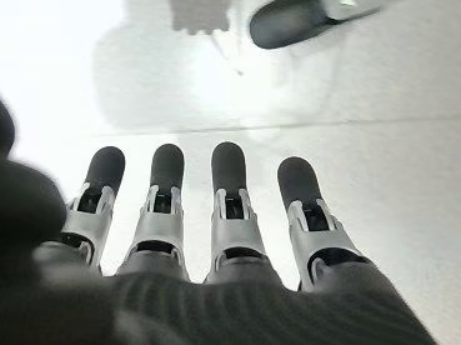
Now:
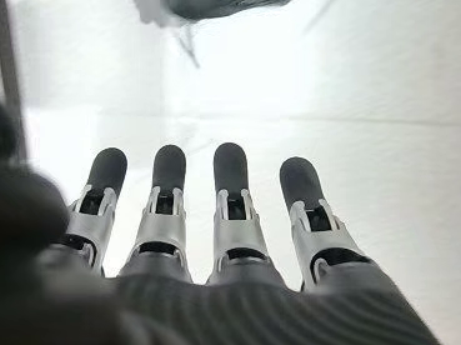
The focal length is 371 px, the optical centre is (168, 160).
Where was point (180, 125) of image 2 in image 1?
[27, 153]
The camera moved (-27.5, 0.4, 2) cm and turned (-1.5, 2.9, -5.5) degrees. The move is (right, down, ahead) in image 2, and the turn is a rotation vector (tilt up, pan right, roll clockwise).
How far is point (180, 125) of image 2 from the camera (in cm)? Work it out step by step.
Match in image 1: (27, 153)
Lens distortion: small
Corrected for the turn = (27, 153) rotated by (1.5, -2.9, 5.5) degrees = (7, 128)
Shift in x = 7 − 180 = -173 px
Pixels from centre = 7 − 168 = -161 px
Depth = (focal length × move right − pixels from centre × move ahead) / shift = (371 × (-27.5) − (-161) × 2) / (-173) = (-10202.5 − (-322)) / (-173) = -9880.5 / (-173) = 57.1 cm
